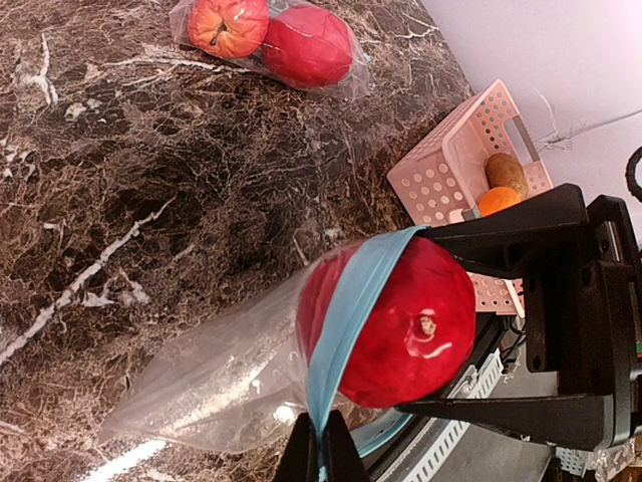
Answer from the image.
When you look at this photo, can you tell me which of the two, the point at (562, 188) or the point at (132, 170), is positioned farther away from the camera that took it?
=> the point at (132, 170)
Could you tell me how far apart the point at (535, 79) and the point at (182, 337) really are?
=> 687 millimetres
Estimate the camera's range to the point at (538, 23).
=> 446 millimetres
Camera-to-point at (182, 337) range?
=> 208 millimetres
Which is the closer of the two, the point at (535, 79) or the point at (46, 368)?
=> the point at (46, 368)
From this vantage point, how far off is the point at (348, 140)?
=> 326 millimetres
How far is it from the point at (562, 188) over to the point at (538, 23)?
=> 591 millimetres
